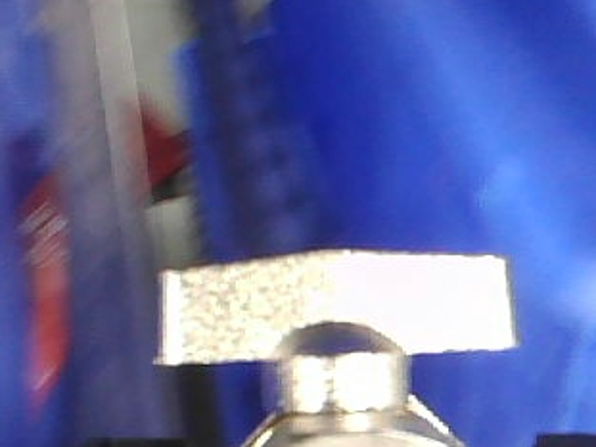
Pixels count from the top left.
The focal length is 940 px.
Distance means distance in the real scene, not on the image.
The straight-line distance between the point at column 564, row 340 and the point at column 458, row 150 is 77 millimeters.
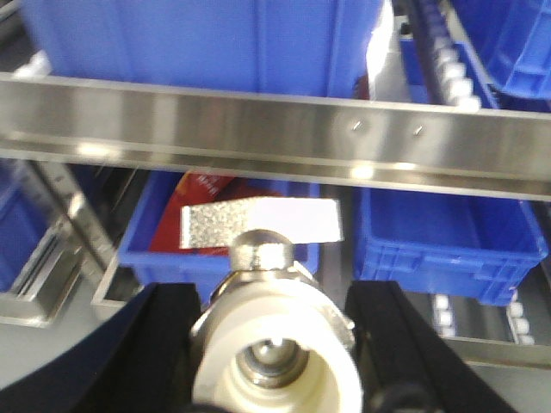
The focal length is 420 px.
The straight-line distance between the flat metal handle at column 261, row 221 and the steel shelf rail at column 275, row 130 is 322 millimeters.
